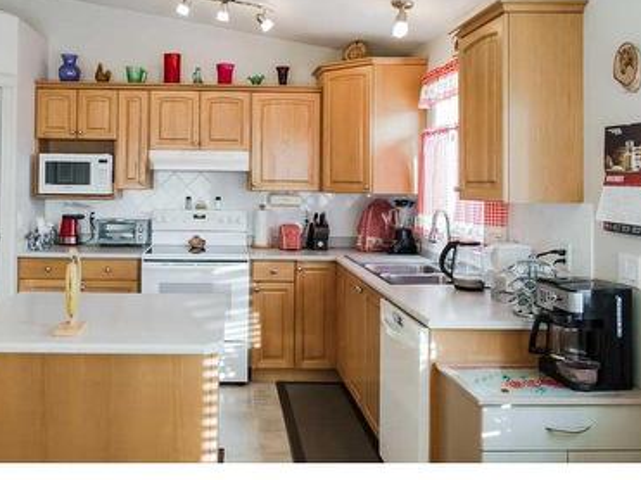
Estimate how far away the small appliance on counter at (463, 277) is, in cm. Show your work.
Endpoints: (459, 239), (460, 290)
True size ≈ 25.2 cm
Apparent size = sqrt((460 - 459)^2 + (290 - 239)^2) = 51 px
Focal length ≈ 610 px
Depth = focal length * true size / apparent size = 610 * 25.2 / 51 = 301.4 cm
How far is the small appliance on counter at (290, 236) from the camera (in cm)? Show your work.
Endpoints: (290, 223), (290, 250)
True size ≈ 20.4 cm
Apparent size = 250 - 223 = 27 px
Depth = focal length * true size / apparent size = 610 * 20.4 / 27 = 460.9 cm
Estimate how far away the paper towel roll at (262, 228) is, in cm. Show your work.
Endpoints: (262, 203), (261, 247)
True size ≈ 34.1 cm
Apparent size = sqrt((262 - 261)^2 + (247 - 203)^2) = 44 px
Depth = focal length * true size / apparent size = 610 * 34.1 / 44 = 472.8 cm
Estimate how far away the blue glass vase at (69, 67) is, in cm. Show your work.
Endpoints: (69, 53), (69, 82)
True size ≈ 21.3 cm
Apparent size = 82 - 53 = 29 px
Depth = focal length * true size / apparent size = 610 * 21.3 / 29 = 448.0 cm
